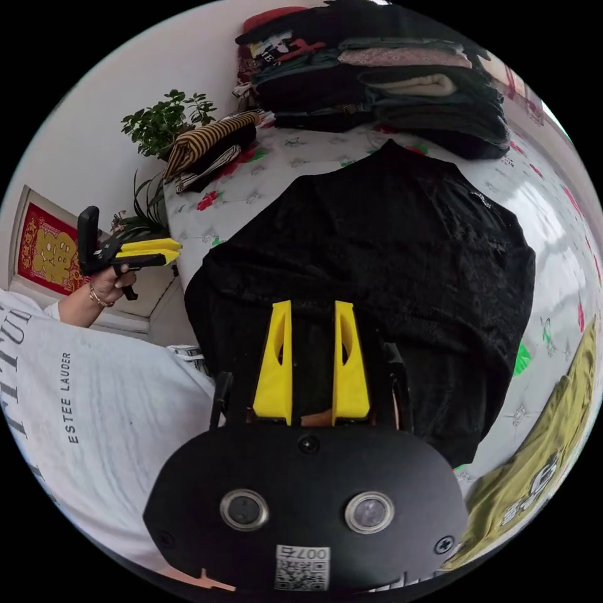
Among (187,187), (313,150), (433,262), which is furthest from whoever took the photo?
(187,187)

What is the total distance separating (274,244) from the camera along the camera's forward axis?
0.934 feet

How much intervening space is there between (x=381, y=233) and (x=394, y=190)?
0.111 metres

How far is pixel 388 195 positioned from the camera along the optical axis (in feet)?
0.835

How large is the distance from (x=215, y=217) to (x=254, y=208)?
4.85 inches

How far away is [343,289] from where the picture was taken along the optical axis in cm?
23.2

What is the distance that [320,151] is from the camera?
1.164 feet

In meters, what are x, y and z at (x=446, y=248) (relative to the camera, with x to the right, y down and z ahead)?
(0.219, -0.087, 0.205)

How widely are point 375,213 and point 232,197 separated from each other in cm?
35.4

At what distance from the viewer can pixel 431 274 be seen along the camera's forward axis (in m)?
0.204

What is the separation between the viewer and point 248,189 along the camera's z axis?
1.243ft

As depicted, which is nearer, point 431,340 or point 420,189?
point 431,340

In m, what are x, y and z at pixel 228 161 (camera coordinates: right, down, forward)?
(-0.251, -0.496, 0.456)

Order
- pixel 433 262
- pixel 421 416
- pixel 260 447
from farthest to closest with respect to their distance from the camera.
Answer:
pixel 433 262 > pixel 421 416 > pixel 260 447

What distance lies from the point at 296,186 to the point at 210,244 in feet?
0.742

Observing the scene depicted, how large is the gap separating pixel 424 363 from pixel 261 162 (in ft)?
1.972

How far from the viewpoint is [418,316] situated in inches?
7.72

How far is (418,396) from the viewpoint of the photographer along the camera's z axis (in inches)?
6.67

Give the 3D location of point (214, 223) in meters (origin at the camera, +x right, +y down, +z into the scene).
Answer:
(-0.215, -0.203, 0.375)

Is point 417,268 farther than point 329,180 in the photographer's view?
No

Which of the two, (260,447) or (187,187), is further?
(187,187)

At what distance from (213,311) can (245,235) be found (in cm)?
15.3

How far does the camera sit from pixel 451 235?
0.206 m
